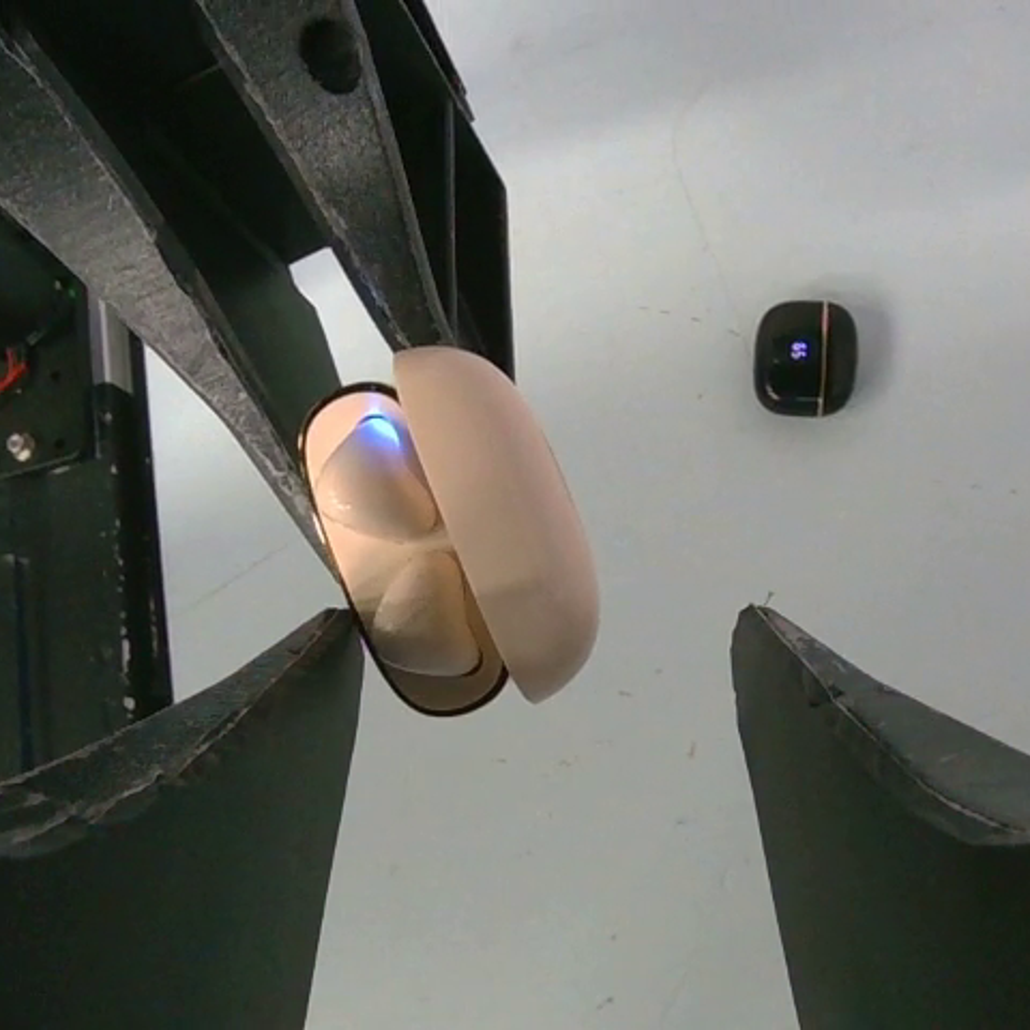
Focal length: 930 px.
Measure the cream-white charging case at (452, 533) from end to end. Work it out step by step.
True span ~ 4.8 cm
Endpoints: (392, 388), (517, 687)
Span in the image = sqrt((517 - 392)**2 + (687 - 388)**2) = 324 px
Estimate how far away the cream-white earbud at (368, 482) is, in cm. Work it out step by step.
True span ~ 1.7 cm
Endpoints: (350, 433), (389, 539)
Span in the image = sqrt((389 - 350)**2 + (539 - 433)**2) = 113 px
Depth = focal length * true span / span in the image = 930 * 1.7 / 113 = 14.0 cm
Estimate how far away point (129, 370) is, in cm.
51.2
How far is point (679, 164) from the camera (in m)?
0.465
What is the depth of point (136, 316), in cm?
13.9
